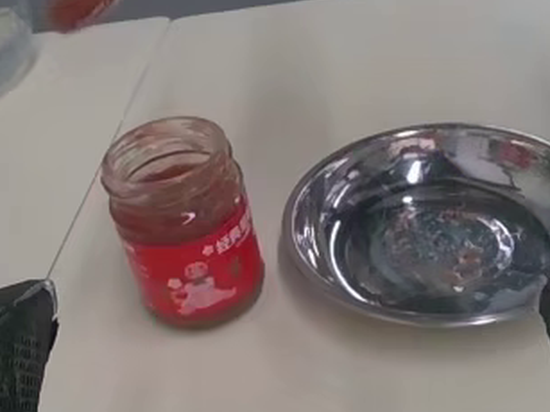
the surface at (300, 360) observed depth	291 mm
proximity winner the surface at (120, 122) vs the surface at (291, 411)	the surface at (291, 411)
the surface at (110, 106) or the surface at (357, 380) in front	the surface at (357, 380)
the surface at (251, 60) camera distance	534 mm
